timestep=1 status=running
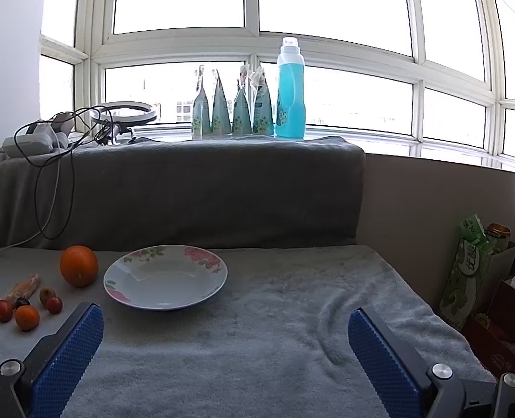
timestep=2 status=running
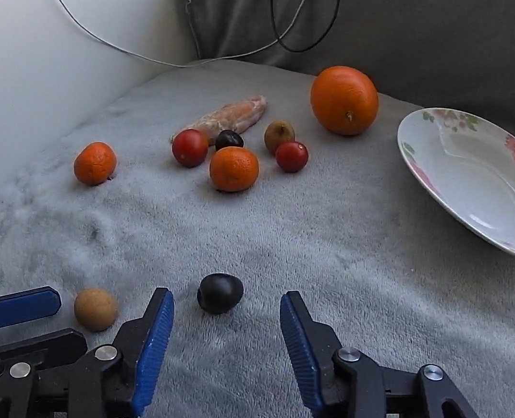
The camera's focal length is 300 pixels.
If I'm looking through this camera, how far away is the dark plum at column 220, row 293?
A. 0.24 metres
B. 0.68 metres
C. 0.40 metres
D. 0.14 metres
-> D
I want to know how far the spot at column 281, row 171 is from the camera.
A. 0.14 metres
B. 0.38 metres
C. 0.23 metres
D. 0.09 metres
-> C
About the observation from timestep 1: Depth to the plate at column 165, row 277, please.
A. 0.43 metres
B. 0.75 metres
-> A
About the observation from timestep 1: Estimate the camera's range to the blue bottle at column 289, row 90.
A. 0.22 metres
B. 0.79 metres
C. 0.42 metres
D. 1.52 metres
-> B
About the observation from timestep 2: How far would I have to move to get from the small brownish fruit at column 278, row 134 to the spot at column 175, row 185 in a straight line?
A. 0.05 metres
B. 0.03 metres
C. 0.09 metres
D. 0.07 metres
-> C
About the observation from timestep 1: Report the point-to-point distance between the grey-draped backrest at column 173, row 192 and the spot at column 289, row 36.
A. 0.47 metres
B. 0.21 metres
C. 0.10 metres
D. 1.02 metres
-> D
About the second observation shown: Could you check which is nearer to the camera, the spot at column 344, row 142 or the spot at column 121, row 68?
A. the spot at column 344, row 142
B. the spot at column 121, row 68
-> A
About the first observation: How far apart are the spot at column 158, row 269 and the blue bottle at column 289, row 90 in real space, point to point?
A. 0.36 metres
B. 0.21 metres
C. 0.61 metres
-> C
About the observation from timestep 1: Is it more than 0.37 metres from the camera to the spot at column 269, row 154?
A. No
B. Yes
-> B
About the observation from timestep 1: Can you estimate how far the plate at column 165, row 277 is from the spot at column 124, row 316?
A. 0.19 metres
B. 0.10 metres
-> B
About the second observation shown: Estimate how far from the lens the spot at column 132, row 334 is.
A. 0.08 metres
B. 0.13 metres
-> A
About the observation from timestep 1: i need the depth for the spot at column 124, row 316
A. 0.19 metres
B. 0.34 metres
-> B
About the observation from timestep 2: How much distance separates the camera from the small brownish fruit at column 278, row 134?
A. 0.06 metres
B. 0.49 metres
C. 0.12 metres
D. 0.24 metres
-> D
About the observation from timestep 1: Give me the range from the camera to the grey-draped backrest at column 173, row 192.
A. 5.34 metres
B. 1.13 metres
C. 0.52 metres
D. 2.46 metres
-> C
